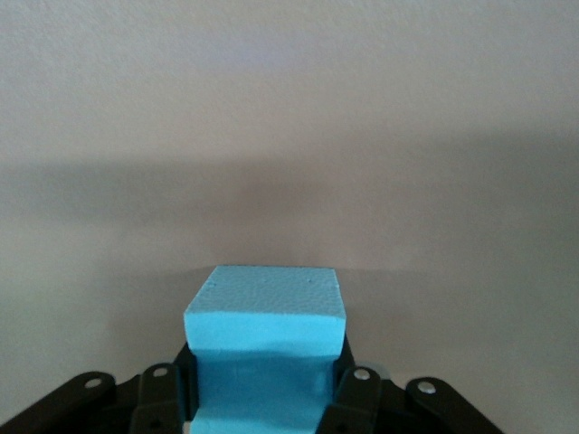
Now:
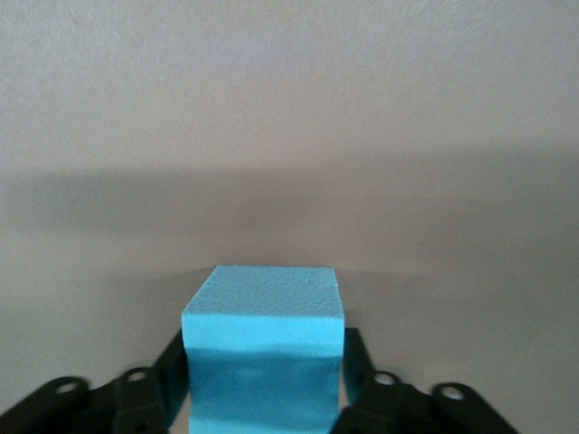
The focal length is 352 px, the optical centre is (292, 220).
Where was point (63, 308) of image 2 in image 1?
[35, 255]
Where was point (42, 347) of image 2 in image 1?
[16, 298]
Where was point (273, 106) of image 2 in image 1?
[246, 18]
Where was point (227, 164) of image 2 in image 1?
[199, 87]
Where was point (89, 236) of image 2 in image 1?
[55, 174]
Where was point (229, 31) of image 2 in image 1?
out of view
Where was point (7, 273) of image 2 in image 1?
out of view
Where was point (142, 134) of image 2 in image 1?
[104, 54]
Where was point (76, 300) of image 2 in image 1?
[47, 246]
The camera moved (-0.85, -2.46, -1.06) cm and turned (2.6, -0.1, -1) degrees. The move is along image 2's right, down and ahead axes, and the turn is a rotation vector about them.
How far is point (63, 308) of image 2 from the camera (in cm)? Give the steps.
In image 1: (35, 255)
Lens distortion: small
Without the rotation = (35, 255) rotated by (-2.6, 0.1, 1) degrees = (34, 267)
Parallax in y = 267 - 308 = -41 px
Pixels from centre = 267 - 220 = 47 px
Depth = (focal length * move down - pixels from centre * move ahead) / parallax = (352 * (-2.46) - 47 * (-1.06)) / (-41) = (-865.92 - (-49.82)) / (-41) = -816.1 / (-41) = 19.9 cm
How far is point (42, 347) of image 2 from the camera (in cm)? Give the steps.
In image 1: (16, 298)
Lens distortion: small
Without the rotation = (16, 298) rotated by (-2.6, 0.1, 1) degrees = (13, 310)
Parallax in y = 310 - 347 = -37 px
Pixels from centre = 310 - 220 = 90 px
Depth = (focal length * move down - pixels from centre * move ahead) / parallax = (352 * (-2.46) - 90 * (-1.06)) / (-37) = (-865.92 - (-95.4)) / (-37) = -770.52 / (-37) = 20.8 cm
